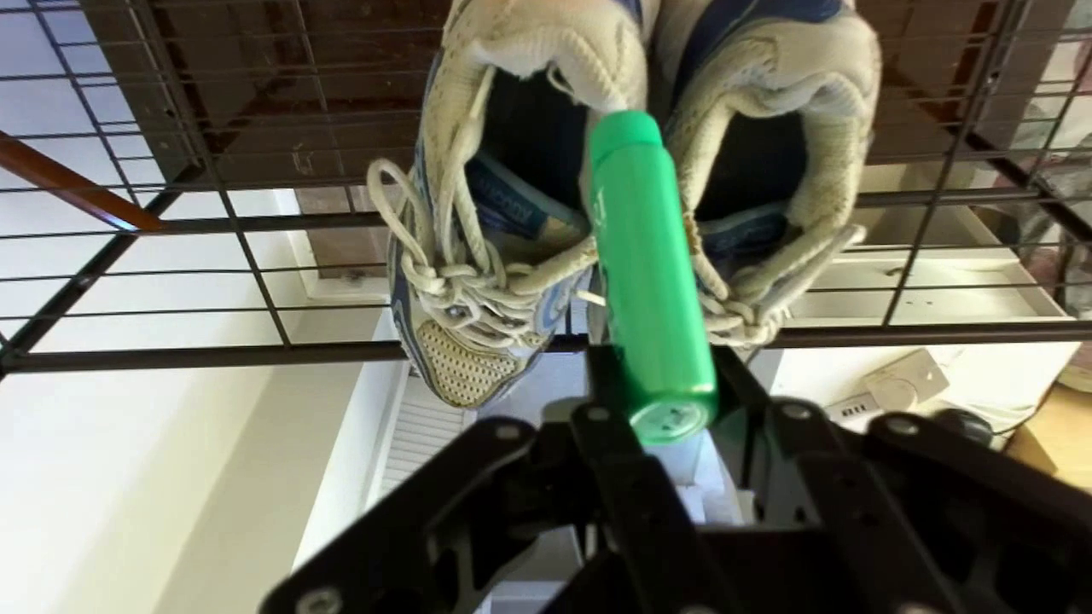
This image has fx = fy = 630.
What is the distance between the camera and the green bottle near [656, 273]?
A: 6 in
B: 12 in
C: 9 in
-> A
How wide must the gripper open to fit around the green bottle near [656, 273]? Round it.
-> 1 in
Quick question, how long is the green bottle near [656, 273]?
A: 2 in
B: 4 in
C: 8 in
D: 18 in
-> B
